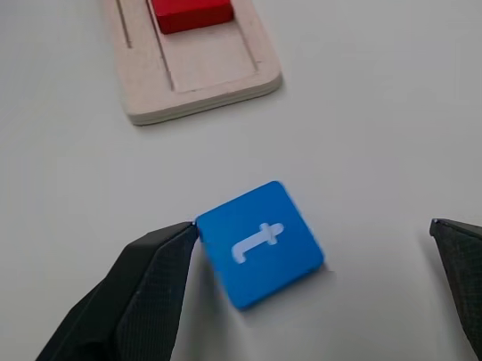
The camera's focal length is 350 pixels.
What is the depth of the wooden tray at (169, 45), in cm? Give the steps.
Physical span ≈ 5.8 cm
Edges: (116, 57), (262, 27)
Apparent span = √((262 - 116)² + (57 - 27)²) = 149 px
Distance = focal length × physical span / apparent span = 350 × 5.8 / 149 = 13.6 cm
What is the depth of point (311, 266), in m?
0.099
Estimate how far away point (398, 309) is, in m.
0.105
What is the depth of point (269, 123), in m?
0.133
